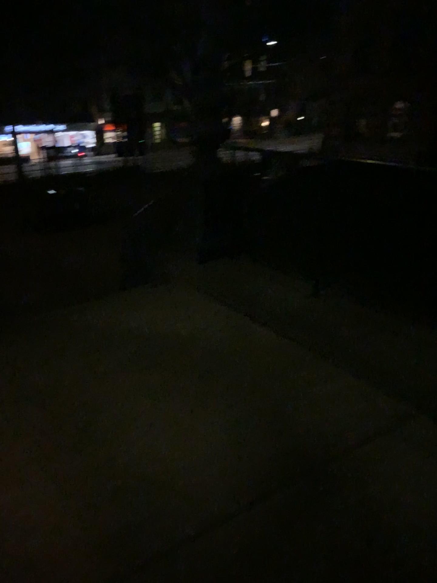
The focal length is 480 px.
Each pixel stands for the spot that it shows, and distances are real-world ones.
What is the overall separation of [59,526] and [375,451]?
141cm

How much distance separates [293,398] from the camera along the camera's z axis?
105 inches

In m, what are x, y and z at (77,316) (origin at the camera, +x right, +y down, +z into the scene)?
(-1.10, 0.25, 3.80)

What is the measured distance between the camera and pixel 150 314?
12.5 ft

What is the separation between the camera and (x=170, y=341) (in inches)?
132

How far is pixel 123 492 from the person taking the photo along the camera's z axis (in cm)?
203

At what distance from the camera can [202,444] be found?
2.31 m

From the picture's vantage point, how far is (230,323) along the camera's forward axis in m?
3.60

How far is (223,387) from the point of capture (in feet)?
9.16

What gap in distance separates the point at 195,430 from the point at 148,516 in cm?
56

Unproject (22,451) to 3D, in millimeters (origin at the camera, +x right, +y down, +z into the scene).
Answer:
(-912, 776, 2270)

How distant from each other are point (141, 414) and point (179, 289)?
6.03 feet

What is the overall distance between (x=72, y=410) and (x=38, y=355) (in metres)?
0.74

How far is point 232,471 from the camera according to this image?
2.14 m

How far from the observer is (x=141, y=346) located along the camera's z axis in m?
3.29

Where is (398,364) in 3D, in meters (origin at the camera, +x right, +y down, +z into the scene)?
(1.03, 0.45, 2.77)
